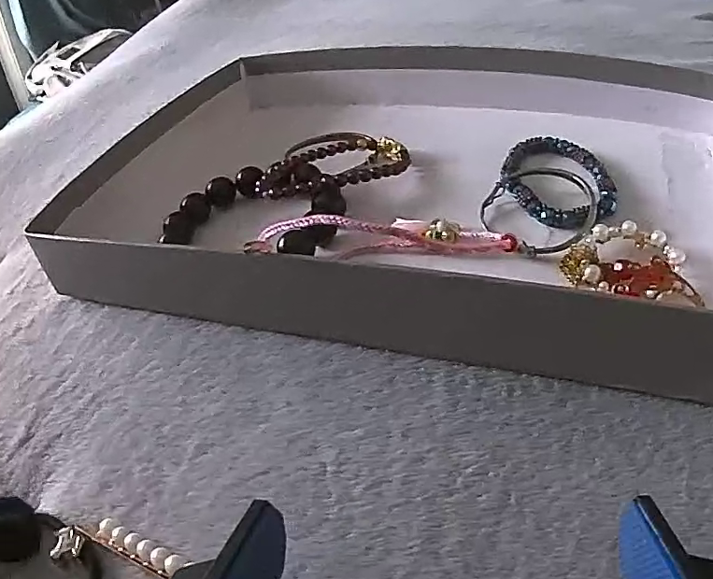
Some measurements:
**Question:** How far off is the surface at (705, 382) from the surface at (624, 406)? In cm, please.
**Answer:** Somewhere around 2.5 cm.

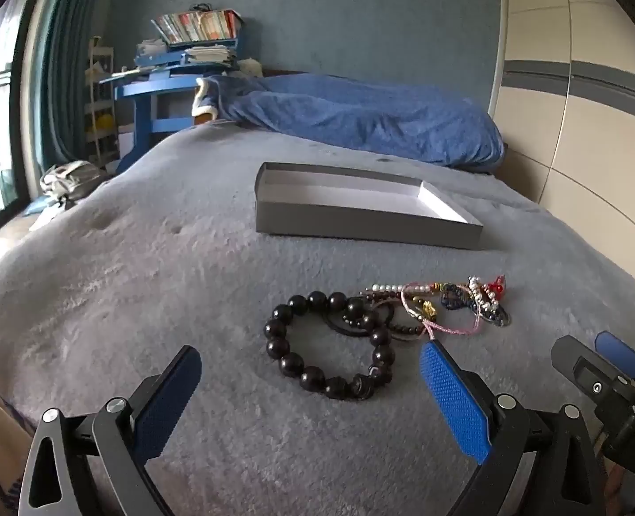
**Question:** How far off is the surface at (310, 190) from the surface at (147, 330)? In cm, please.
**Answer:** Somewhere around 32.8 cm.

